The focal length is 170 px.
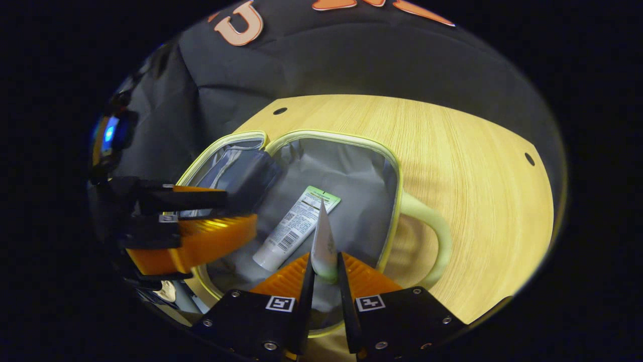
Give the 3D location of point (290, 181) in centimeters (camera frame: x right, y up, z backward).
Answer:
(-5.0, 2.9, -27.9)

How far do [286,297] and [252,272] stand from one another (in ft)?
0.555

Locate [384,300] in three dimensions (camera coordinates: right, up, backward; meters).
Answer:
(0.035, -0.065, -0.068)

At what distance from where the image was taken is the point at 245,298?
0.069 m

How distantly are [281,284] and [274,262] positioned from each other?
0.127 metres

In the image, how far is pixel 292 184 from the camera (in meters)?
0.276

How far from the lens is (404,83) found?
1.165 ft

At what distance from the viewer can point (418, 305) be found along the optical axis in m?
0.056

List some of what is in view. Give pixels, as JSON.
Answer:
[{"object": "wooden table", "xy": [451, 150]}]

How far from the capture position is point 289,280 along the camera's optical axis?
0.331 feet

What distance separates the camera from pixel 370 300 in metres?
0.070

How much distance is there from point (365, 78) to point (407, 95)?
0.513ft

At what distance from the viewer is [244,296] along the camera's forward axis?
0.070m

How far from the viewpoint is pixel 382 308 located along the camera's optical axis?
0.061 metres
